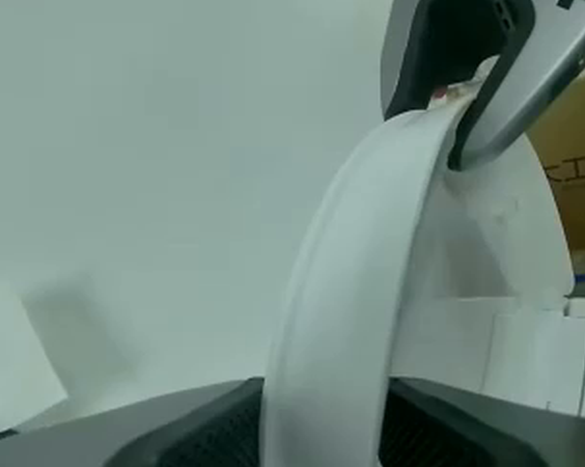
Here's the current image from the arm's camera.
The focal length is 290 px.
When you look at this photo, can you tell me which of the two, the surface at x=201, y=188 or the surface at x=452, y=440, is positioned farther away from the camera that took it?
The surface at x=201, y=188.
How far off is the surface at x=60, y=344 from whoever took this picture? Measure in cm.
22.6cm.
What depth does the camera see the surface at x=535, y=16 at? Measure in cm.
8.1cm.
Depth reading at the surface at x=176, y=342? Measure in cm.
29.2cm.
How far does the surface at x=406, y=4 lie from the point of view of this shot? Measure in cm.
13.2cm.
